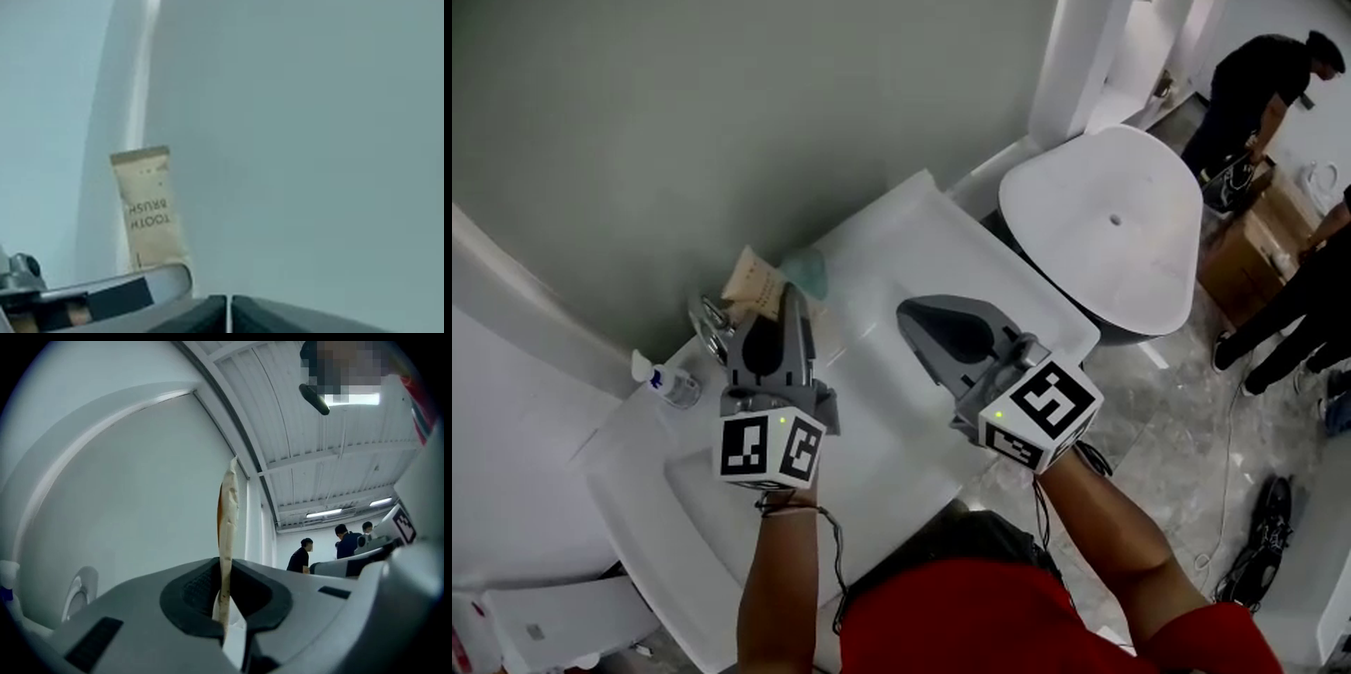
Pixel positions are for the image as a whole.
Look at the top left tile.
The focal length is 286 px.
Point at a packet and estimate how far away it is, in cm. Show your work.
Location: (149, 210)
Edge pixels: (122, 215), (173, 206)
Span in the image = sqrt((173 - 122)^2 + (215 - 206)^2) = 52 px
True span ≈ 4.0 cm
Distance = focal length * true span / span in the image = 286 * 4.0 / 52 = 22.0 cm
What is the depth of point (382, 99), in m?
0.56
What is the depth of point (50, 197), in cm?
56.5
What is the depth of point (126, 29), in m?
0.72
